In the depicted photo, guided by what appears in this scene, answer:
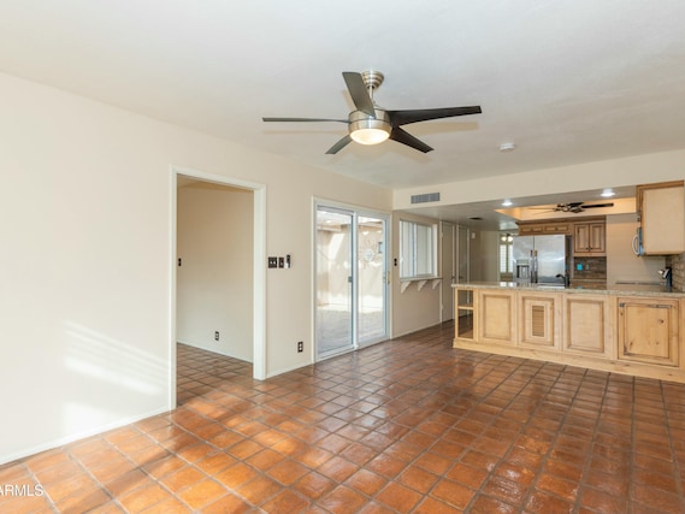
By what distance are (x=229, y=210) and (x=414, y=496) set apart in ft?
12.7

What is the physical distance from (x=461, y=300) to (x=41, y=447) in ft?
24.9

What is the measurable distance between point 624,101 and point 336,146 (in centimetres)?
212

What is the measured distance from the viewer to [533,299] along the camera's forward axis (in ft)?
15.7

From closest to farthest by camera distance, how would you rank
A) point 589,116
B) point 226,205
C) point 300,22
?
point 300,22, point 589,116, point 226,205

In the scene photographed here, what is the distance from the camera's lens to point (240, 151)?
370 cm

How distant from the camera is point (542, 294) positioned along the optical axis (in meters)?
4.72

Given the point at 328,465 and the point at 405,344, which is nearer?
the point at 328,465

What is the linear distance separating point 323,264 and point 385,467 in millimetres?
2851

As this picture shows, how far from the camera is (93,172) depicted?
8.92ft

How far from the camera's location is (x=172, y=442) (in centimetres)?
258

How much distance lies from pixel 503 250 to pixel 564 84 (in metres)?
8.06

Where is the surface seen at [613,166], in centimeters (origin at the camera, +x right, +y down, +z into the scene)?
(306, -102, 422)

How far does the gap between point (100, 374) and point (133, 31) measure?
2298mm

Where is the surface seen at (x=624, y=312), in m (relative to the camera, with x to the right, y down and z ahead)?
(3.17, 0.62, 4.21)

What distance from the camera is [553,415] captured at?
3.02 meters

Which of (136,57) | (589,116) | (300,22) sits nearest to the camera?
(300,22)

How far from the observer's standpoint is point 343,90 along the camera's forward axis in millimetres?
2551

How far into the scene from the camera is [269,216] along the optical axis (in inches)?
157

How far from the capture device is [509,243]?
9.89 m

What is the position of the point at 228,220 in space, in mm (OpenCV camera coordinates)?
(-1486, -469, 4841)

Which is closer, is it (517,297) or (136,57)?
(136,57)

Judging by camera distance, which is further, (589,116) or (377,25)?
(589,116)
